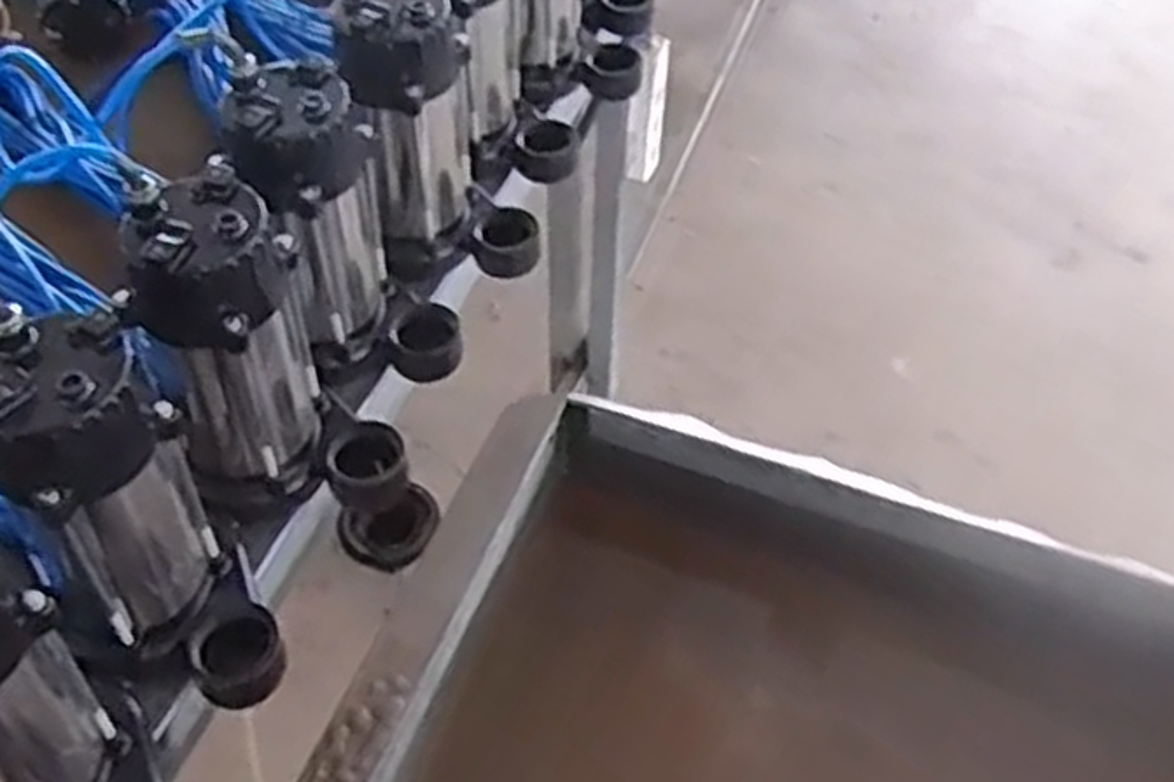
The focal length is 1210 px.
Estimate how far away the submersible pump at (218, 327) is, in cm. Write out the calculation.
Endpoints: (151, 180), (375, 569)
Actual size ≈ 29.0 cm
Apparent size = √((375 - 151)² + (569 - 180)²) = 449 px
Depth = focal length × actual size / apparent size = 1210 × 29.0 / 449 = 78.2 cm
